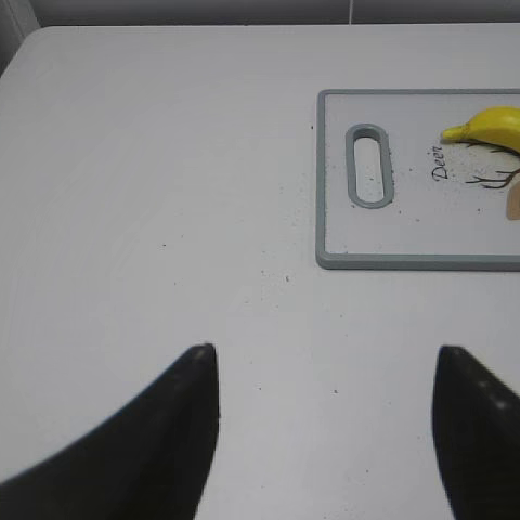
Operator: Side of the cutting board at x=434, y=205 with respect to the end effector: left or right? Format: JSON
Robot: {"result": "right"}
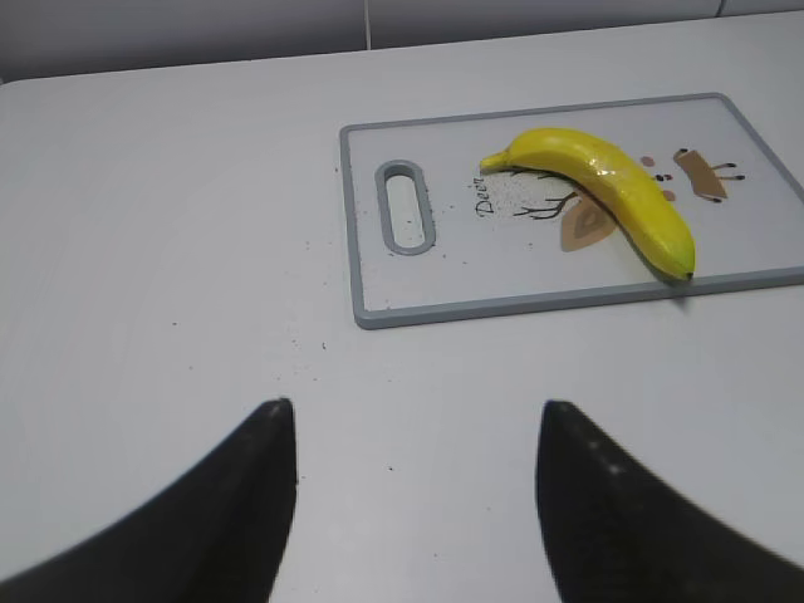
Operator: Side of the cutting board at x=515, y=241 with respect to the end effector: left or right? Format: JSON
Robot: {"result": "right"}
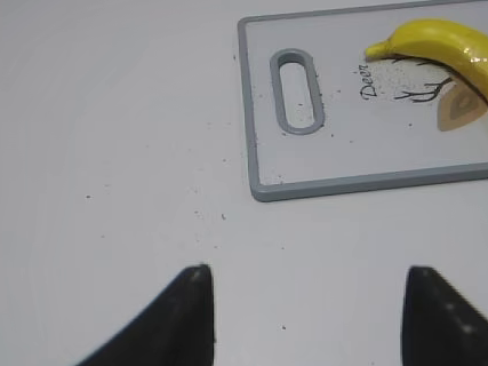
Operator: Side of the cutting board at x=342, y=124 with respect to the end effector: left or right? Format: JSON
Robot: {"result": "right"}
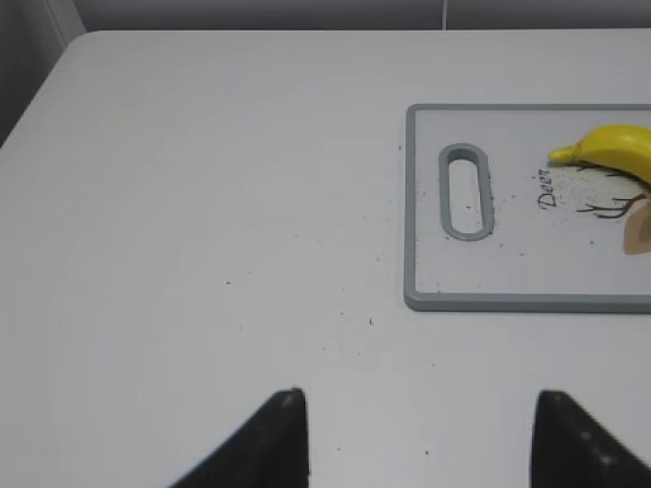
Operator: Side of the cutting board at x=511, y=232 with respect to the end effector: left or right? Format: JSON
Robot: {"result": "right"}
